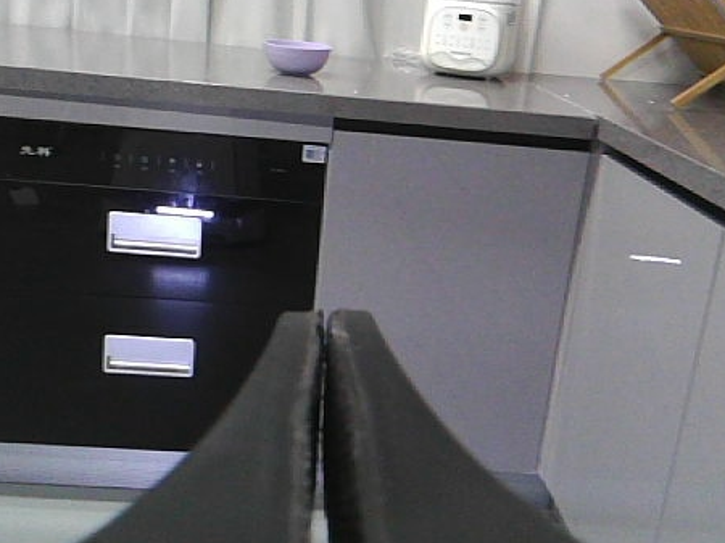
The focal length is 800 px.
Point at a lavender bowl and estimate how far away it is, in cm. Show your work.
Location: (298, 55)
Edge pixels: (267, 55), (326, 61)
Size in the image = sqrt((326 - 267)^2 + (61 - 55)^2) = 59 px
Real size: about 11.4 cm
Distance = focal length * real size / size in the image = 800 * 11.4 / 59 = 154.6 cm
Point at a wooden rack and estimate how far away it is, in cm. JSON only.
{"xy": [700, 21], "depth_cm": 165.9}
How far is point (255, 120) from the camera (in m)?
1.380
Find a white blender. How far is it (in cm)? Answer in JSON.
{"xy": [474, 10], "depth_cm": 170.3}
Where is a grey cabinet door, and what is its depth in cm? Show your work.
Location: (458, 295)
Edge pixels: (321, 279), (562, 314)
Size in the image = sqrt((562 - 321)^2 + (314 - 279)^2) = 244 px
Real size: about 46.2 cm
Distance = focal length * real size / size in the image = 800 * 46.2 / 244 = 151.5 cm
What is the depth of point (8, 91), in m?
1.347
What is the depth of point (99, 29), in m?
1.952
